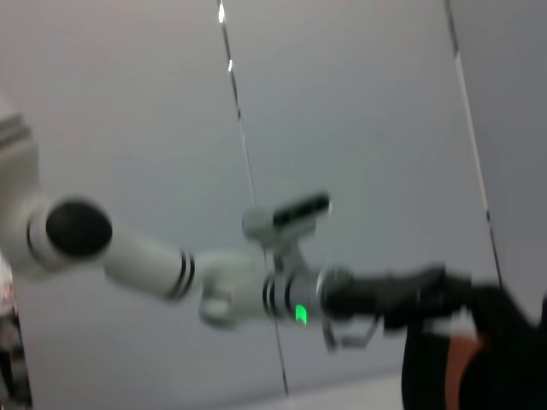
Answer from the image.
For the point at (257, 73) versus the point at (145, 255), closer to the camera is the point at (145, 255).
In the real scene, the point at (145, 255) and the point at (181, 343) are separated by 37.3 centimeters, point to point.
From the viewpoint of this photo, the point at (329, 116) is 91.8 centimeters away.
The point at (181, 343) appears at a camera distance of 86.5 centimeters.
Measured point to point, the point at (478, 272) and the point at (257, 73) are 52.9 centimeters apart.
